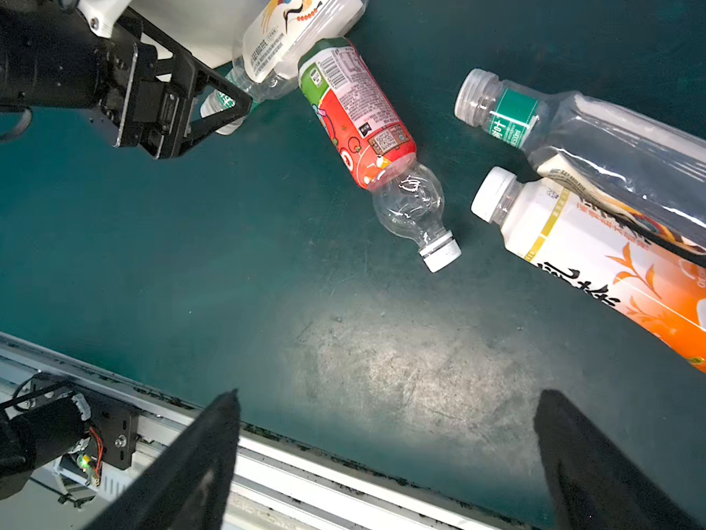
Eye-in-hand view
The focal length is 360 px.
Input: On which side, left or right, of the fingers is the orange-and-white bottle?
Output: Right
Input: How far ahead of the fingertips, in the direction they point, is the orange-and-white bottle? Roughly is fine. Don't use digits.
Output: One hundred thirty-four millimetres
